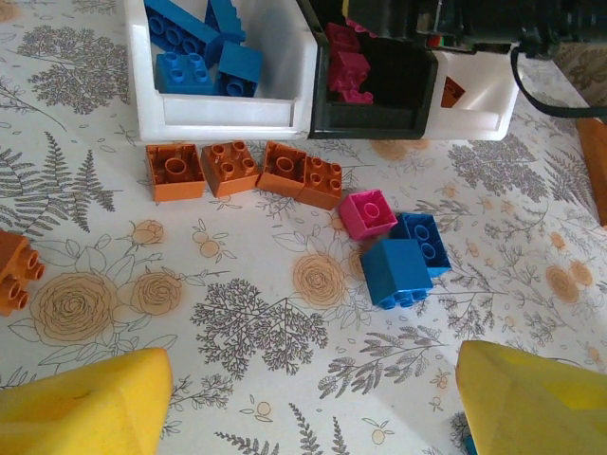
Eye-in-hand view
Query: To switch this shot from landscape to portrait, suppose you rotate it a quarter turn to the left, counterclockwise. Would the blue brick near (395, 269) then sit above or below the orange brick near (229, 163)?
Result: above
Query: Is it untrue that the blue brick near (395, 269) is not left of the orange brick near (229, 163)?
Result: no
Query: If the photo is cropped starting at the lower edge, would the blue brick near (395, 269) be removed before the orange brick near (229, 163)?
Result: yes
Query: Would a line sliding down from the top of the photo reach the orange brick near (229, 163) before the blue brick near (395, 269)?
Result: yes
